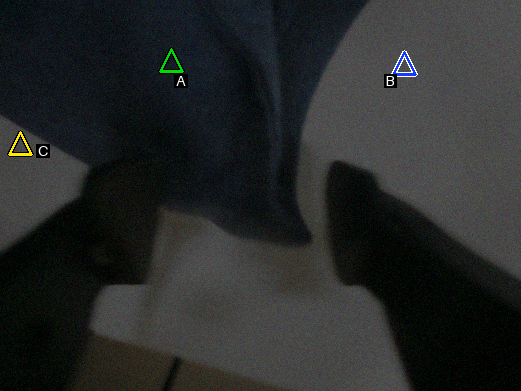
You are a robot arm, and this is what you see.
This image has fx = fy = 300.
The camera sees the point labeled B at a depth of 15 centimetres.
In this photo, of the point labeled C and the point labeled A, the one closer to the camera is the point labeled A.
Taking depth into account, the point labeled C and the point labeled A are 10 centimetres apart.
